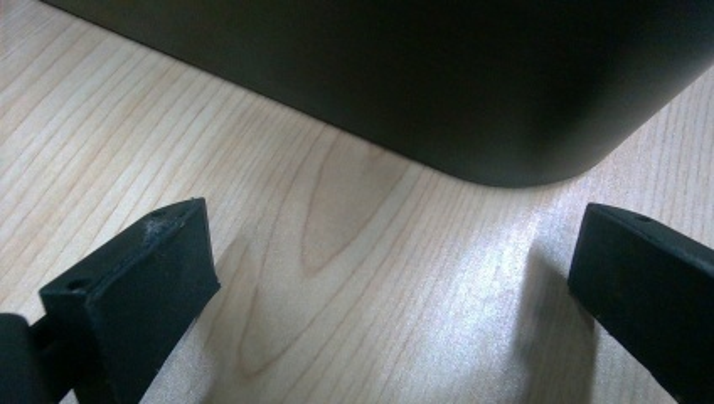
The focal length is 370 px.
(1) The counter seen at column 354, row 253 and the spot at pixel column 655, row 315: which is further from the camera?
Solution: the counter seen at column 354, row 253
